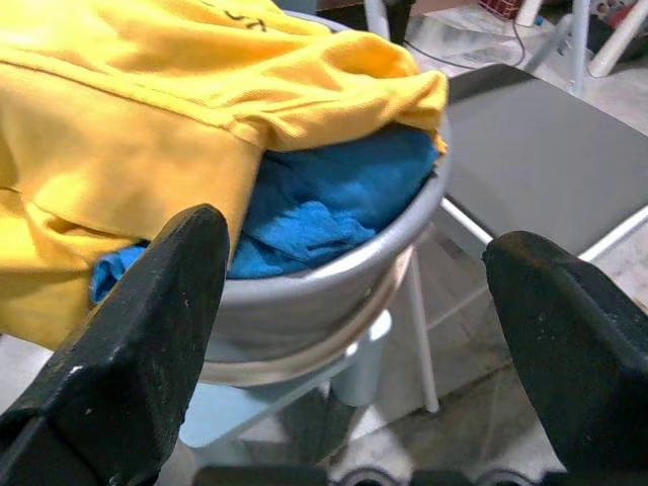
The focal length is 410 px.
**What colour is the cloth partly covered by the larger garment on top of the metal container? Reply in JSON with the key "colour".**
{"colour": "blue"}

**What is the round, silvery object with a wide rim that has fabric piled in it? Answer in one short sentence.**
It is a metal basin.

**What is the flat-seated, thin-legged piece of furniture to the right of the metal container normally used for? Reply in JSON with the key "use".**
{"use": "sitting on"}

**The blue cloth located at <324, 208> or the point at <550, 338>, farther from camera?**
blue cloth located at <324, 208>

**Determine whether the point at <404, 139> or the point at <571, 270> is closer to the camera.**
point at <571, 270>

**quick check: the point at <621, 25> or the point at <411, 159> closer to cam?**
point at <411, 159>

